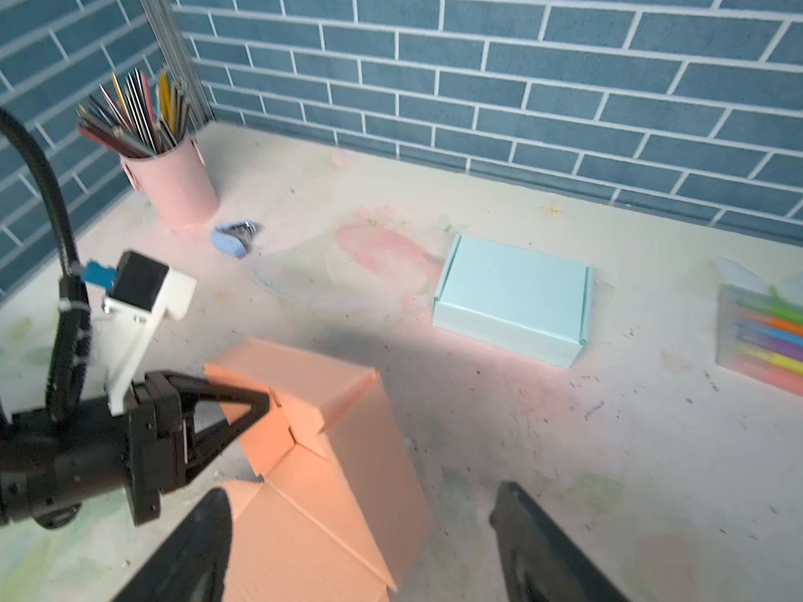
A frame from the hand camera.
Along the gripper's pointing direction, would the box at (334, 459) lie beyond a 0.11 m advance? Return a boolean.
False
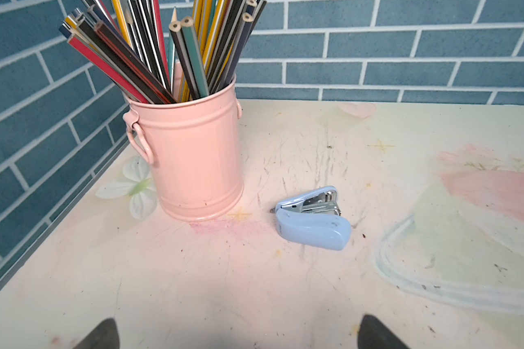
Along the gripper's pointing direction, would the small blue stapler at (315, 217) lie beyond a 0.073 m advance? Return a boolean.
True
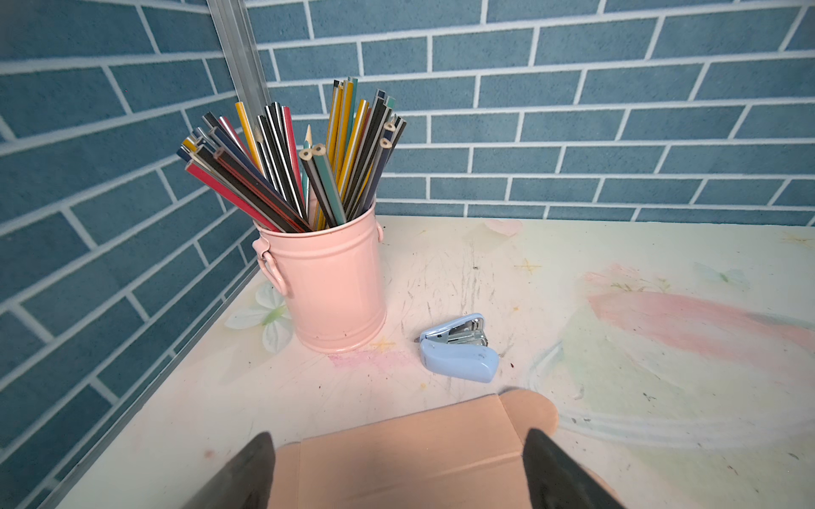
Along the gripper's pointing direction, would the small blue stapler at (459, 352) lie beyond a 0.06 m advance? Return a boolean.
True
